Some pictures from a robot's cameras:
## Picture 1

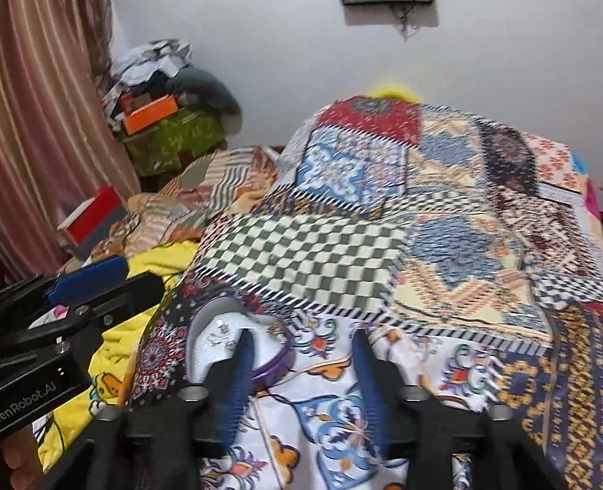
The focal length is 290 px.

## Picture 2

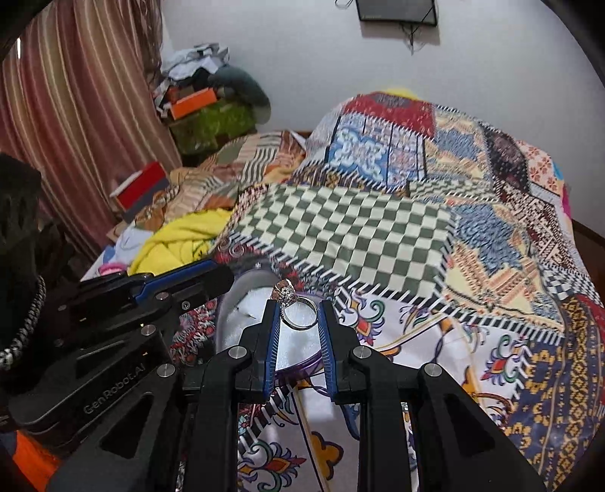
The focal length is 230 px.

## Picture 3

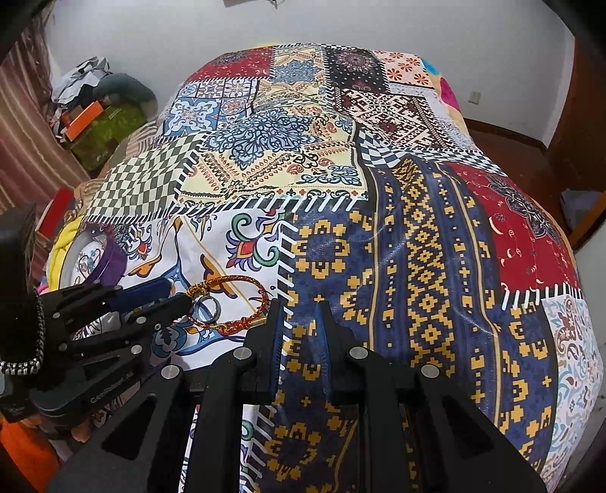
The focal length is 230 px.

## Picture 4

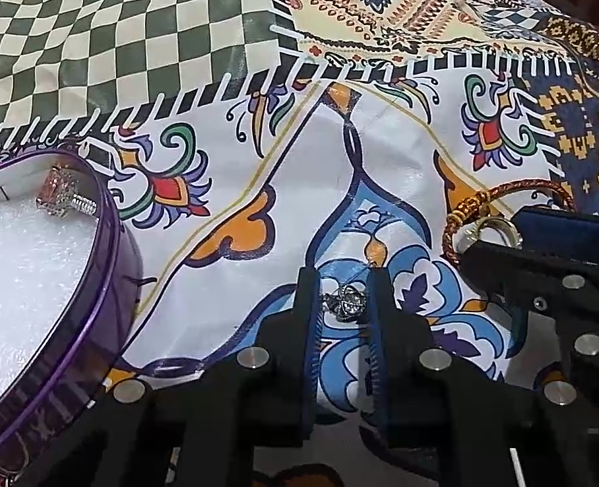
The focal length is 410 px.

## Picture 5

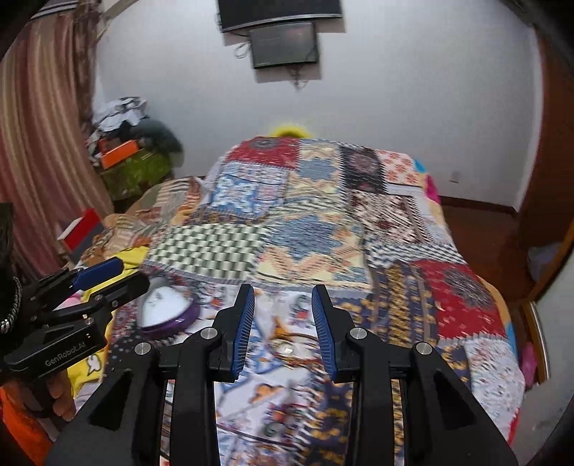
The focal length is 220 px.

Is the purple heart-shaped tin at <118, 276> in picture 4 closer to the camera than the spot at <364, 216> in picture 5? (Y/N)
Y
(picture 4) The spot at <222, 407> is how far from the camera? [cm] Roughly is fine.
Around 7 centimetres
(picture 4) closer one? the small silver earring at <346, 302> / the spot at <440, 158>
The small silver earring at <346, 302>
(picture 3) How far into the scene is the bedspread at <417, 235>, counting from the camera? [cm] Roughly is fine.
Around 15 centimetres
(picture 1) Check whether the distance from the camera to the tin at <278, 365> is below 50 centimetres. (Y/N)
Y
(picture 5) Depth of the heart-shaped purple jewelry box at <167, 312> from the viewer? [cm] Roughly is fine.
Around 28 centimetres
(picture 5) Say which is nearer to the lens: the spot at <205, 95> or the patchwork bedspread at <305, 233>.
The patchwork bedspread at <305, 233>
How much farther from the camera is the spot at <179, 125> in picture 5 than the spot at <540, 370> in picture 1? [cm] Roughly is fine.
126 centimetres
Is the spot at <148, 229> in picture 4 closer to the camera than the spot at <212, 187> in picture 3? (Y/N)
Y
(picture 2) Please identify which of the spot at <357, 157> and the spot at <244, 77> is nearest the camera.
The spot at <357, 157>
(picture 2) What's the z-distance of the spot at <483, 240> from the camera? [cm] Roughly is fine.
Around 19 centimetres
